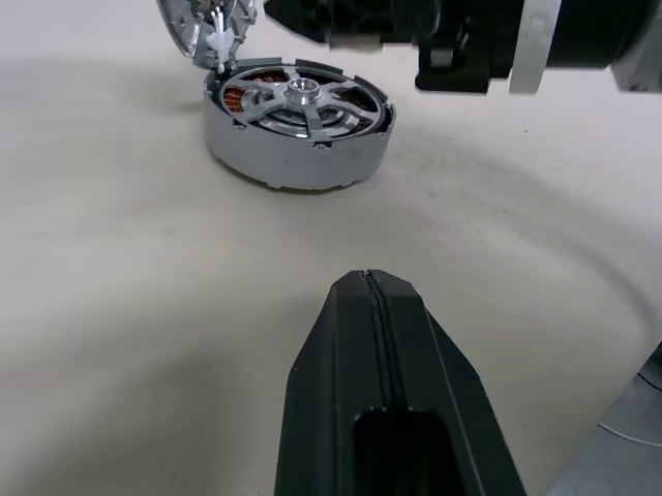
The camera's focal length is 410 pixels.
The spoked rotor at (302, 100) and the motor housing at (298, 124) sit about 2.6 centimeters from each other.
Of the motor housing at (298, 124) and point (239, 240), the one sitting further away is the motor housing at (298, 124).
The z-distance from the camera to the spoked rotor at (302, 100) is 20.7 centimeters.
From the lens, point (252, 198) is about 18.0 centimeters away.
The distance from the camera to point (356, 113) exceeds that to point (512, 49) by 7.1 centimeters.
From the lens, point (416, 355) is about 6.4 centimeters away.
The scene depth at point (211, 250) is 15.3 centimeters.
